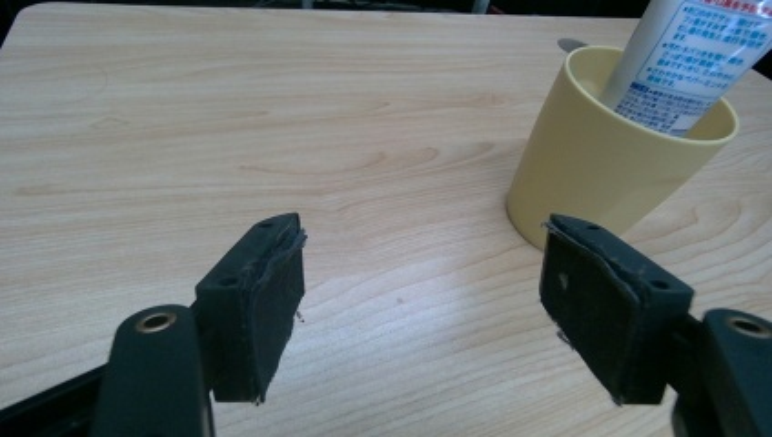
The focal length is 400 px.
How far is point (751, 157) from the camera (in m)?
0.37
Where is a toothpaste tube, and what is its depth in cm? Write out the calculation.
Location: (700, 40)
Opposite edges: (637, 26), (737, 79)
Span in pixels = √((737 − 637)² + (79 − 26)²) = 113 px
Actual span ≈ 4.8 cm
Depth = focal length × actual span / span in pixels = 400 × 4.8 / 113 = 17.0 cm
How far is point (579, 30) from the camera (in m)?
0.51
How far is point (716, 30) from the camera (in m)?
0.16
